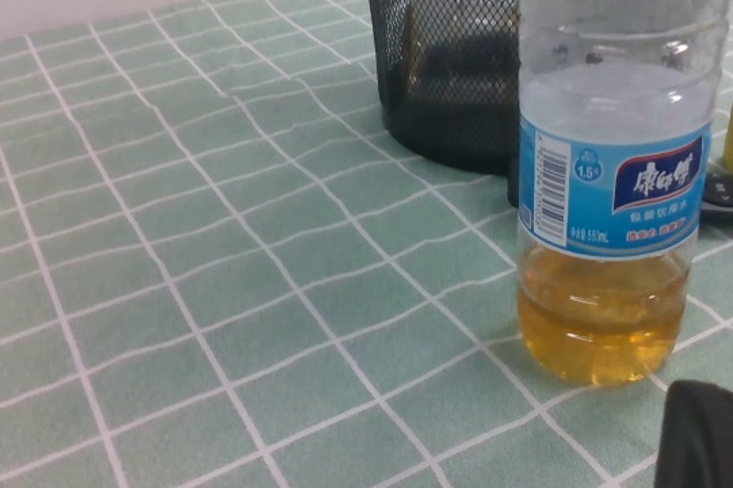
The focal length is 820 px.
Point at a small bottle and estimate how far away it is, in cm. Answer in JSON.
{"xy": [625, 12], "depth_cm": 23.6}
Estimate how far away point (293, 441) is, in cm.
30.6
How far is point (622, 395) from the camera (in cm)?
31.2
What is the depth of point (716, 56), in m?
0.251
